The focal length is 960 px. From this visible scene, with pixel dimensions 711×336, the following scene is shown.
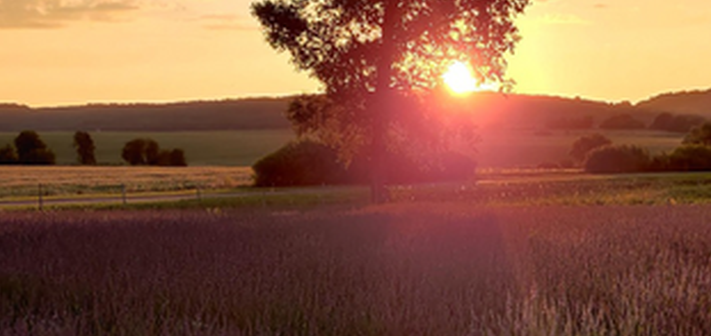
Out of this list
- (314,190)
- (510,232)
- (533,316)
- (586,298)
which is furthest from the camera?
(314,190)

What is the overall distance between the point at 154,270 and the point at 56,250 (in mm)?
1900

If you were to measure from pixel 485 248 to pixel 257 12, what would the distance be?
17.1m

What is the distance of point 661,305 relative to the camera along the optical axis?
16.6 feet

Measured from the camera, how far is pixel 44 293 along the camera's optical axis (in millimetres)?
6869

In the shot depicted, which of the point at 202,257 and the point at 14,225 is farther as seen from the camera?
the point at 14,225

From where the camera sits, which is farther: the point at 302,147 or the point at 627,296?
the point at 302,147

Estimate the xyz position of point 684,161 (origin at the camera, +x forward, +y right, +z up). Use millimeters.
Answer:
(52282, 18309, 349)

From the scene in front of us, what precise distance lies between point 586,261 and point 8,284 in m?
4.12

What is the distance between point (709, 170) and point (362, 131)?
32.5m

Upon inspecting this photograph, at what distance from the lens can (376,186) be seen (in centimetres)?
2652

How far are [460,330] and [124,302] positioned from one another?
2049 millimetres

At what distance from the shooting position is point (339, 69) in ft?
78.7

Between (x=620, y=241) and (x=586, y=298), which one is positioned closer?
(x=586, y=298)

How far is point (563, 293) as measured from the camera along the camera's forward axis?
533 centimetres

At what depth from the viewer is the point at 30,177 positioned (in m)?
58.6

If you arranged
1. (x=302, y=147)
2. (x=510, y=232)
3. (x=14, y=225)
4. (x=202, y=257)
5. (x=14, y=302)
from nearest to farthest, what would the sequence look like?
(x=14, y=302) < (x=202, y=257) < (x=510, y=232) < (x=14, y=225) < (x=302, y=147)

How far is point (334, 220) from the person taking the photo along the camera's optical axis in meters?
12.2

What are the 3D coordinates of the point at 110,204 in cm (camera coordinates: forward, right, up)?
(3457, -839, -121)

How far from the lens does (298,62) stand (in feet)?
80.3

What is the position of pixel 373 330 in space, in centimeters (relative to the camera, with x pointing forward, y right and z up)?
(509, 10, -84)

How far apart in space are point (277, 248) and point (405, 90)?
16918mm

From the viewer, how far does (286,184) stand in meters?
51.8
